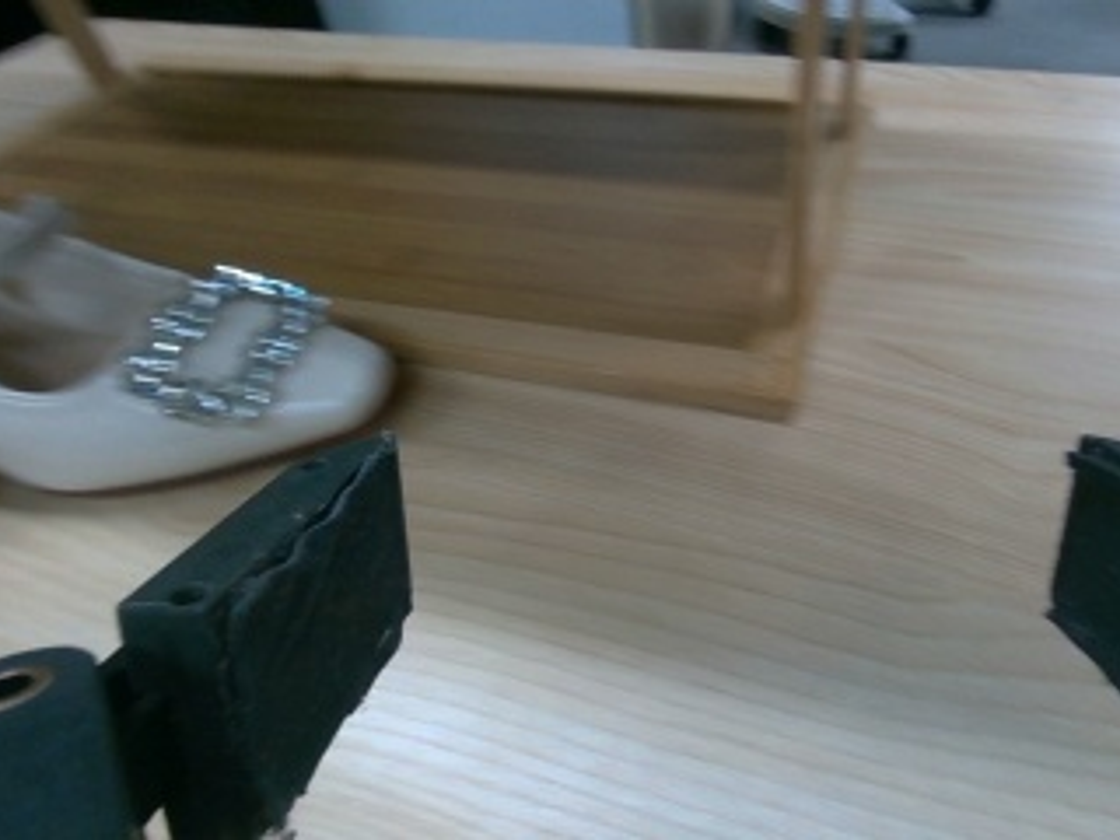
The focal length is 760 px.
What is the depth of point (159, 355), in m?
0.219
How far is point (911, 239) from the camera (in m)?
0.300
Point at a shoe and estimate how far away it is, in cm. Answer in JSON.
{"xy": [120, 376], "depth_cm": 21.6}
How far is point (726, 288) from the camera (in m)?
0.282
